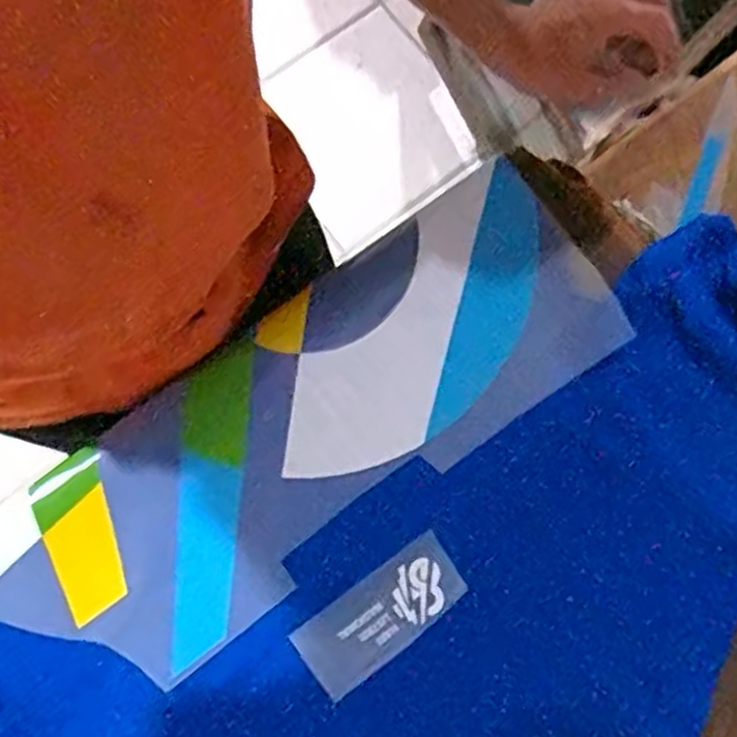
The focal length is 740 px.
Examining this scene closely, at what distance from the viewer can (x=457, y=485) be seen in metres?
0.563

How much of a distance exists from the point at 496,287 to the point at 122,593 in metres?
0.364

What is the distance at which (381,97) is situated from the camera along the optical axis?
155.5 centimetres

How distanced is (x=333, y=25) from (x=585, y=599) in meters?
1.368

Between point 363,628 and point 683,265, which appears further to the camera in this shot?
point 683,265

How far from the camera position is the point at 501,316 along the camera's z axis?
1.878ft

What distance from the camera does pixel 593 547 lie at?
556 mm

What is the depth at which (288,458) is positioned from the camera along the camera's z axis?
1.845 feet

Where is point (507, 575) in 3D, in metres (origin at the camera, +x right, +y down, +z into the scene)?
(0.104, 0.154, 0.550)

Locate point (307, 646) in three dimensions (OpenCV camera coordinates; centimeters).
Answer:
(-4.5, 20.4, 54.1)

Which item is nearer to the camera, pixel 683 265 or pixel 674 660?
pixel 674 660

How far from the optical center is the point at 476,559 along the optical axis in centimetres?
55.2

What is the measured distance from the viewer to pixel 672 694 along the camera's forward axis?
1.735 feet

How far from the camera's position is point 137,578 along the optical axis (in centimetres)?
54.1

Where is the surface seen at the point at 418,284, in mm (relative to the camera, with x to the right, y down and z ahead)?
(40, -67, 581)

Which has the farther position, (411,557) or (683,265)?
(683,265)

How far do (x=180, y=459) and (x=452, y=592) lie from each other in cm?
22.6

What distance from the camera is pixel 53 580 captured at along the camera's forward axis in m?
0.547

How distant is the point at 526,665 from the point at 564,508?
0.118 metres

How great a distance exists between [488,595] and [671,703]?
0.485 ft

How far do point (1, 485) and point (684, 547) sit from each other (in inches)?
55.15
